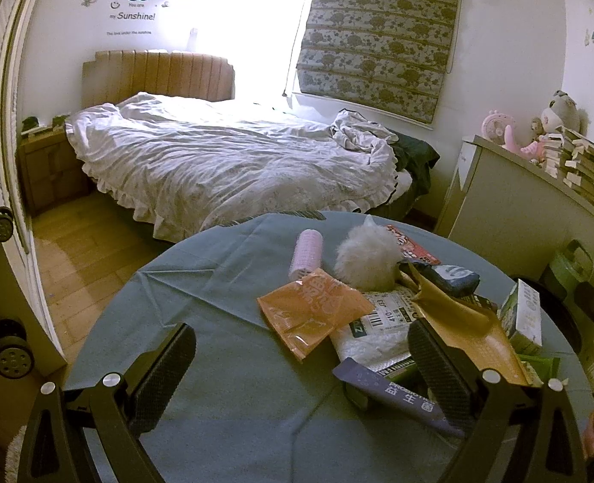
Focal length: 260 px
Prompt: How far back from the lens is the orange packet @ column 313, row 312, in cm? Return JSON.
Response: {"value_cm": 19.3}

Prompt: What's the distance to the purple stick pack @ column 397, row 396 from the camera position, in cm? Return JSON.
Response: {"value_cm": 12.8}

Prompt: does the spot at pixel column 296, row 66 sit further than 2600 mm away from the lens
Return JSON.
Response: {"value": false}

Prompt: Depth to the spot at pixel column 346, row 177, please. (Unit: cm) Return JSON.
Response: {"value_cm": 80.8}

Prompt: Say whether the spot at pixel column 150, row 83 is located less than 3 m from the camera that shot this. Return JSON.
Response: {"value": true}

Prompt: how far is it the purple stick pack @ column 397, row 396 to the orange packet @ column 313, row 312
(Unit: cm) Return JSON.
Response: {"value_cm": 8.9}

